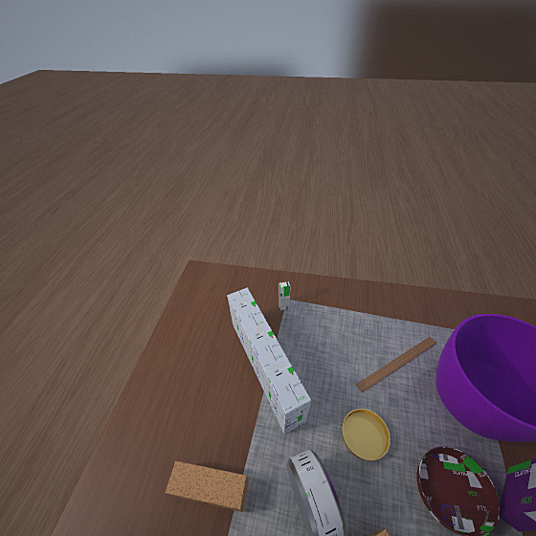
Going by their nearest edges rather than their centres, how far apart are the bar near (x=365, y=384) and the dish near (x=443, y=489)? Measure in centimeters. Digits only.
10.3
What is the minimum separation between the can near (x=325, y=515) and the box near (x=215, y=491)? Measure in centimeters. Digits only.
5.0
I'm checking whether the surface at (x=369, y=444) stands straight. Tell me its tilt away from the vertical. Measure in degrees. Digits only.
90
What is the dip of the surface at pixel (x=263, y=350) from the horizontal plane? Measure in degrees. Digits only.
0
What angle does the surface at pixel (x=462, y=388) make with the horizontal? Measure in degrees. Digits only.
87
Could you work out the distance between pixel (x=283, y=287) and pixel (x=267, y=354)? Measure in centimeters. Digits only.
14.1
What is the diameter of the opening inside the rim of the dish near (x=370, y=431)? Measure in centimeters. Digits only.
6.1
